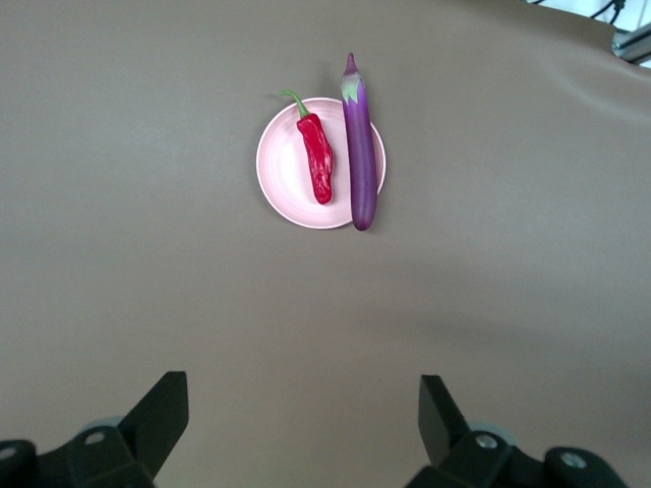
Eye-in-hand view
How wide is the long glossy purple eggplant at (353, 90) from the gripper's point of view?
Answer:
0.037 metres
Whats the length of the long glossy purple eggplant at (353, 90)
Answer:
0.252 metres
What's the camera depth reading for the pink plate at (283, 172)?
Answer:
0.624 metres
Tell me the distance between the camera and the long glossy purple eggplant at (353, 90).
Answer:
0.553 metres
